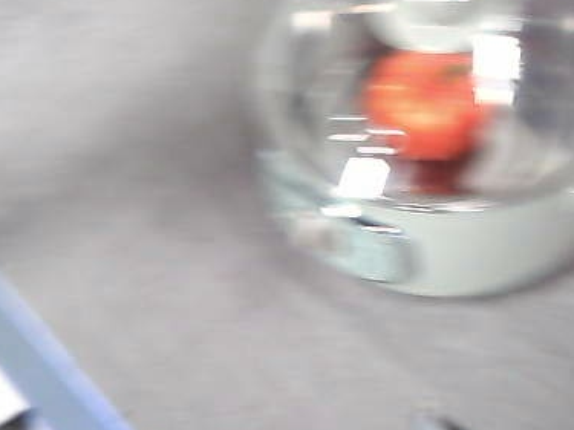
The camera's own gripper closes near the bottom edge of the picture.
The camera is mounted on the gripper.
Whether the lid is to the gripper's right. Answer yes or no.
yes
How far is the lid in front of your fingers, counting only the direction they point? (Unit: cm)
35.9 cm.
